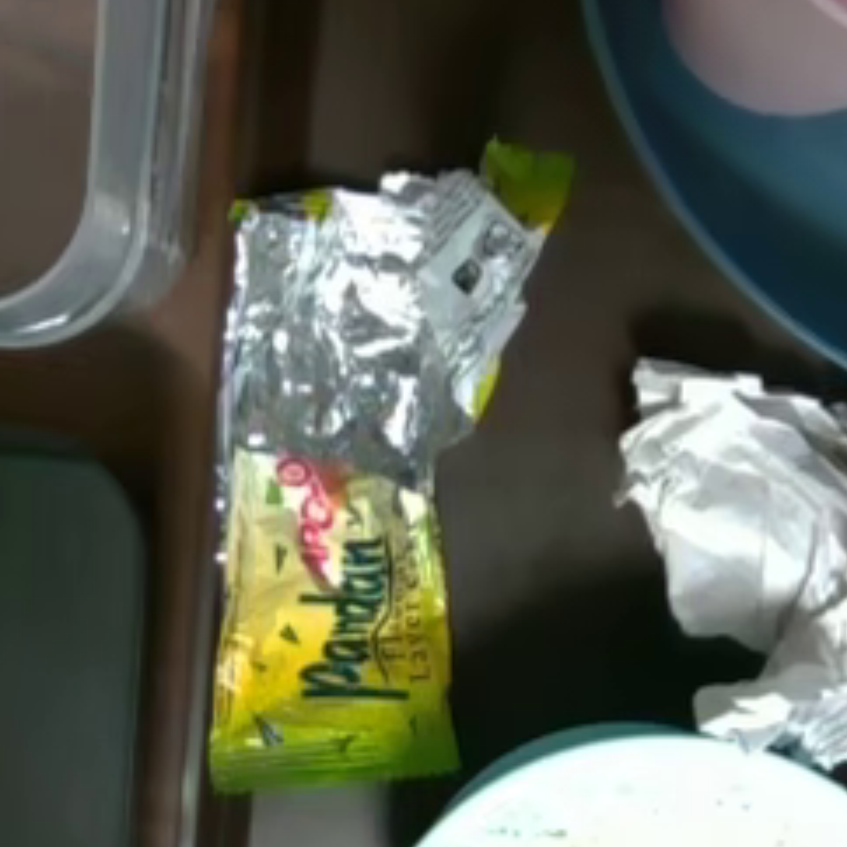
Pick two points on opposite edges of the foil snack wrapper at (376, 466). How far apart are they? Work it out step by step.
Real span ≈ 13.1 cm
Opposite edges: (350, 782), (402, 172)
Apparent span = √((402 - 350)² + (782 - 172)²) = 612 px
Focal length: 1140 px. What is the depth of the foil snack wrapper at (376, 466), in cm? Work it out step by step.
Depth = focal length · real span / apparent span = 1140 · 13.1 / 612 = 24.4 cm
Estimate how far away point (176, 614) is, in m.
0.27
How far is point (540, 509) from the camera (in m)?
0.26
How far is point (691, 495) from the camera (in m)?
0.24
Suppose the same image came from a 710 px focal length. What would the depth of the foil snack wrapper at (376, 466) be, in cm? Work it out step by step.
Depth = focal length · real span / apparent span = 710 · 13.1 / 612 = 15.2 cm
